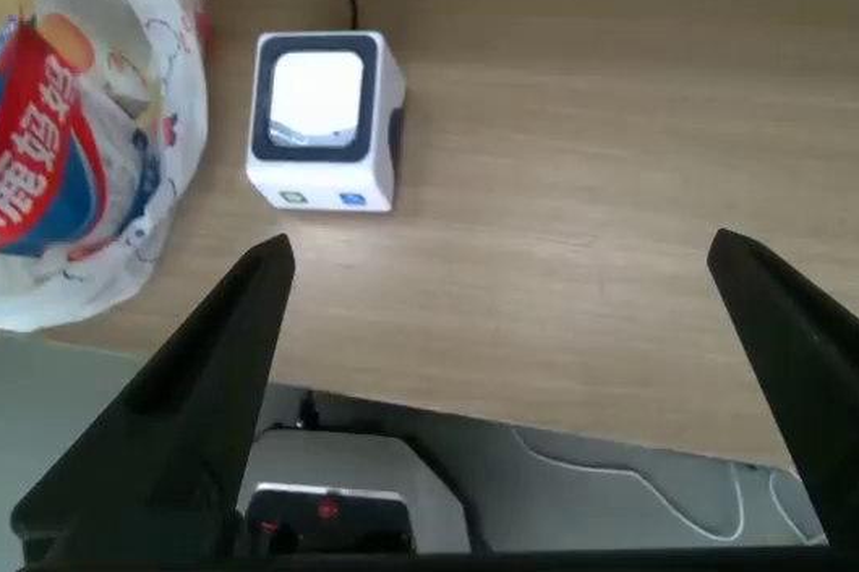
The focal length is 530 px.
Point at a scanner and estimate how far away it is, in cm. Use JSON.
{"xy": [321, 119], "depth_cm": 37.0}
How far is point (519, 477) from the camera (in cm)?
109.5
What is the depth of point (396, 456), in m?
0.94
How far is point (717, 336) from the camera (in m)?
0.37
